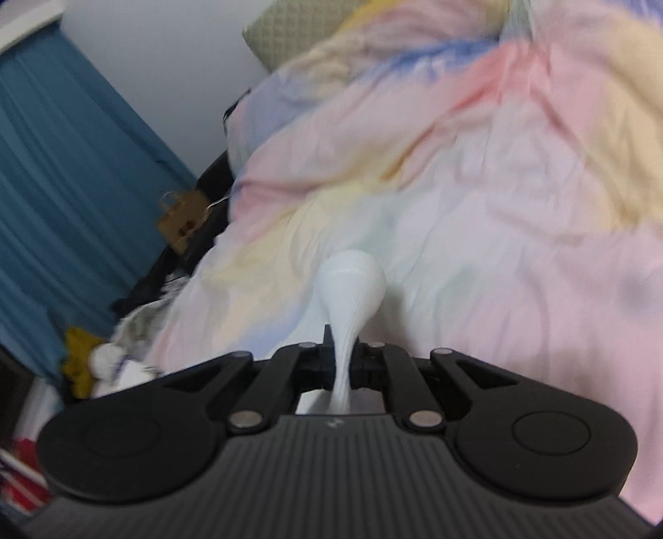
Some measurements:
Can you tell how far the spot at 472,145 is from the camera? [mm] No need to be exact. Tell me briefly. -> Close to 324 millimeters.
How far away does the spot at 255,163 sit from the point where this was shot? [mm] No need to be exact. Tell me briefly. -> Roughly 654 millimeters.
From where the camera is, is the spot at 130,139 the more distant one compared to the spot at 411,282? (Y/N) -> Y.
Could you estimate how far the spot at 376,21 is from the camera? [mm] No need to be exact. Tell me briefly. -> Roughly 518 millimeters from the viewpoint.
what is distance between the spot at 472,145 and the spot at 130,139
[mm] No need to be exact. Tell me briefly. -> I get 1939 millimeters.
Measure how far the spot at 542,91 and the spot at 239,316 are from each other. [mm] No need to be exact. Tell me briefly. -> That's roughly 510 millimeters.
